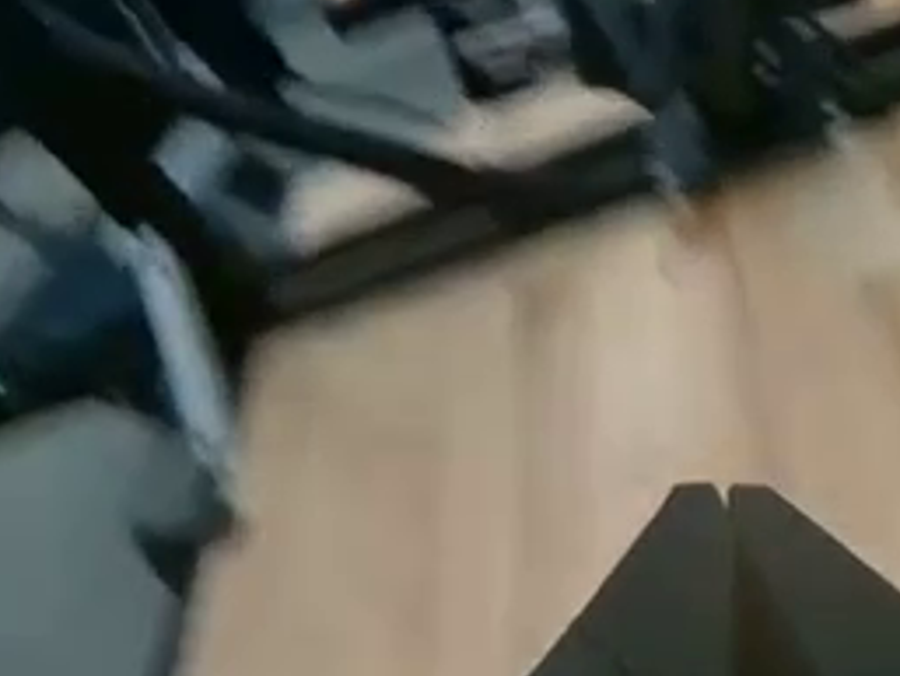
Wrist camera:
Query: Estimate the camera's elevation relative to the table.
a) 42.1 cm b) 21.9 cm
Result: a
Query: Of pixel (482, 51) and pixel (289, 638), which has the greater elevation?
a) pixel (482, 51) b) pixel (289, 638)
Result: a
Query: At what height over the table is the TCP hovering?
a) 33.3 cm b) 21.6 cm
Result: a
